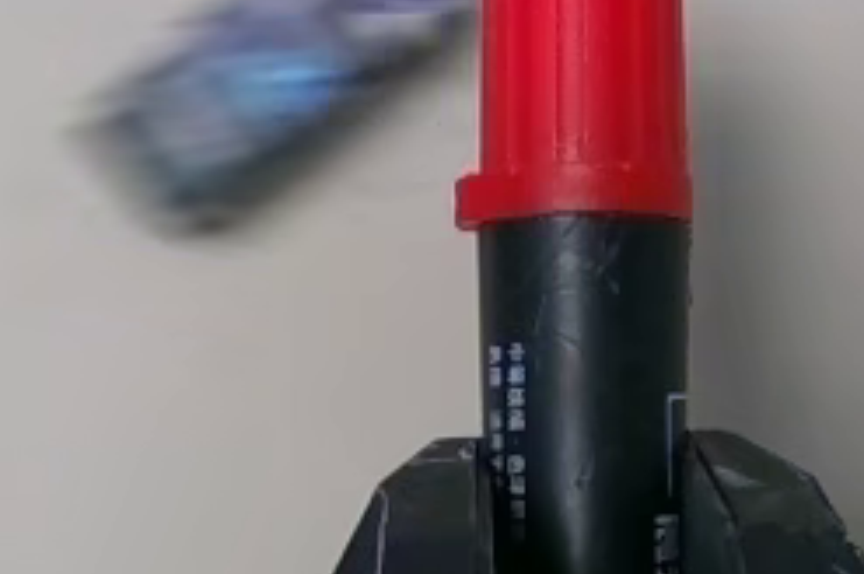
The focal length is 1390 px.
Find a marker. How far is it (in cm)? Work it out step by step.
Location: (578, 194)
Opposite edges: (484, 446), (680, 446)
Size in the image = 680 − 484 = 196 px
True size ≈ 1.6 cm
Distance from the camera = focal length × true size ÷ size in the image = 1390 × 1.6 ÷ 196 = 11.3 cm
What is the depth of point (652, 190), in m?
0.11
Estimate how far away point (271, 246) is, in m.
0.17
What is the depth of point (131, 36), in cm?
16.8
